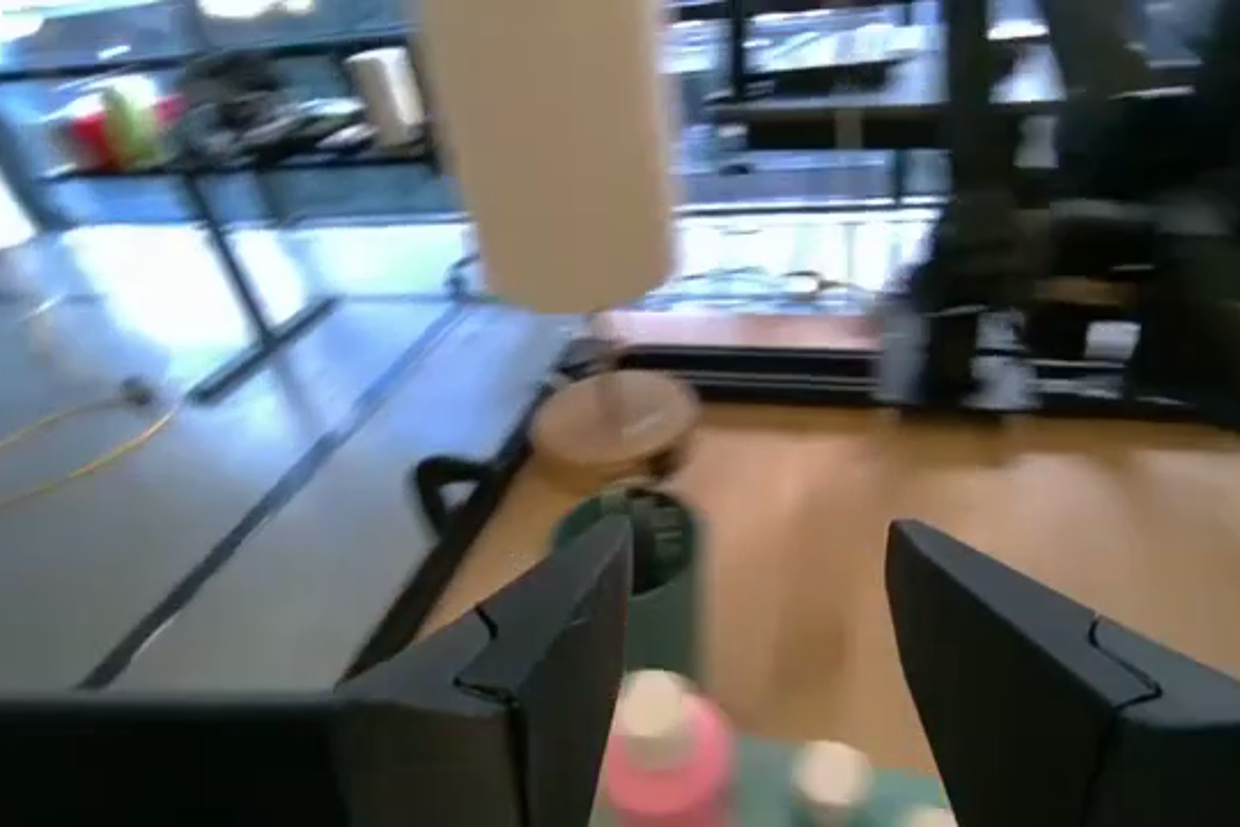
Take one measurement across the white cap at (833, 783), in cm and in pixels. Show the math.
Real span ~ 3.0 cm
Endpoints: (795, 783), (871, 783)
Apparent span = 871 - 795 = 76 px
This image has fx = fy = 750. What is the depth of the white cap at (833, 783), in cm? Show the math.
Depth = focal length * real span / apparent span = 750 * 3.0 / 76 = 29.6 cm
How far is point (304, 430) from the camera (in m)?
2.35
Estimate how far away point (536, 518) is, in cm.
59.3
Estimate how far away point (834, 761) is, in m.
0.30
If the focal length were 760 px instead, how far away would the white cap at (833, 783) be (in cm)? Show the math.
Depth = focal length * real span / apparent span = 760 * 3.0 / 76 = 30.0 cm
